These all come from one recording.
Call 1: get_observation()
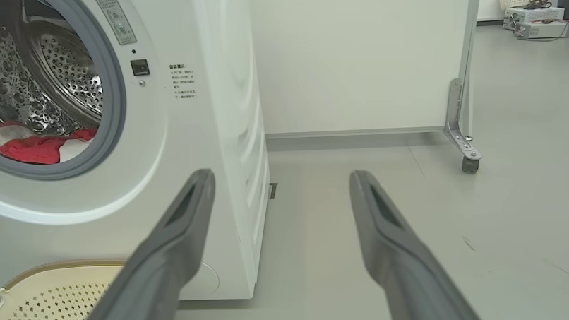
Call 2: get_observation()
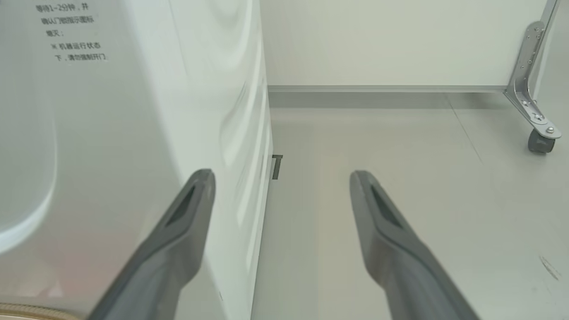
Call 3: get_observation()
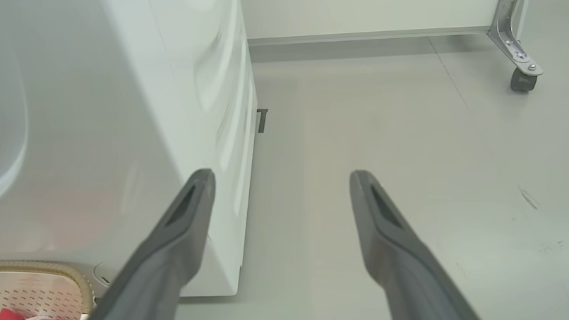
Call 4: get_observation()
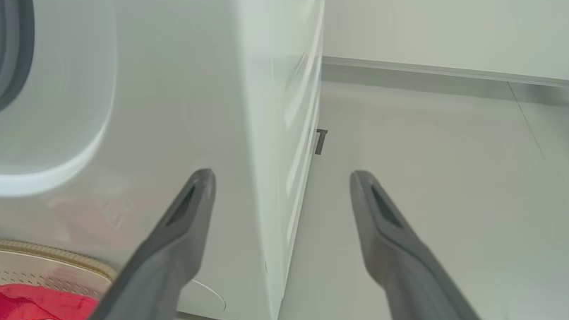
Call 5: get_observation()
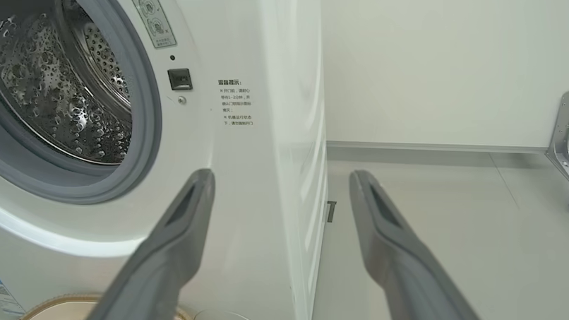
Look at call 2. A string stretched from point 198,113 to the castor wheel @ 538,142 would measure 768 mm.
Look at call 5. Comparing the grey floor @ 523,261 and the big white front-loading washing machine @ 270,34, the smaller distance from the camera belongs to the big white front-loading washing machine.
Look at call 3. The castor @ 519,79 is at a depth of 754 mm.
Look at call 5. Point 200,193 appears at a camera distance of 96 mm.
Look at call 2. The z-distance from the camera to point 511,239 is 594 mm.
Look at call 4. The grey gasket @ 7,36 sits 215 mm from the camera.
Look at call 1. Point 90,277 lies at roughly 597 mm from the camera.
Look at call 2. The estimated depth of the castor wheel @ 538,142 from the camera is 749 mm.
